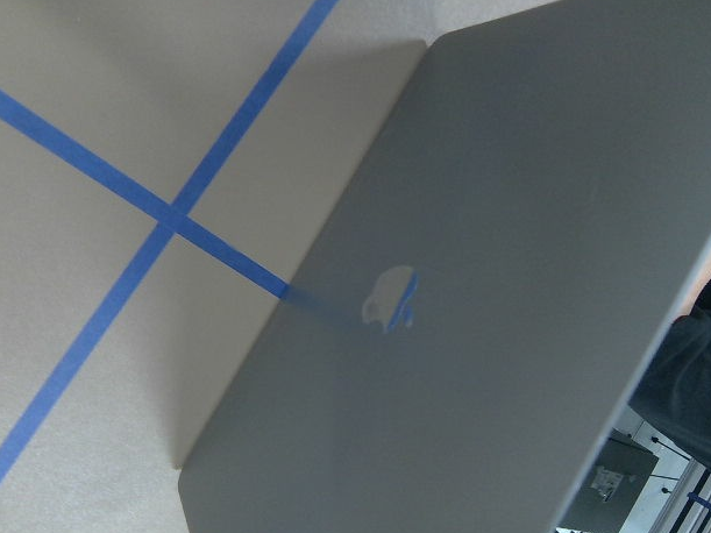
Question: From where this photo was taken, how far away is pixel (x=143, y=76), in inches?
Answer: That's 9.8 inches.

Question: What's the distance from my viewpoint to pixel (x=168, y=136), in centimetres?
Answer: Pixel (x=168, y=136) sits about 26.2 centimetres away.

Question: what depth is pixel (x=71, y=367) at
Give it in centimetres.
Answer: Pixel (x=71, y=367) sits about 26.4 centimetres away.

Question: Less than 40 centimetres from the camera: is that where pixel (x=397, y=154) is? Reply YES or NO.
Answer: YES.

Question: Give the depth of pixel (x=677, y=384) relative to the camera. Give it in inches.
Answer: 21.9 inches or so.

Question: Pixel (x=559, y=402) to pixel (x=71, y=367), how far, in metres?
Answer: My estimate is 0.226 metres.

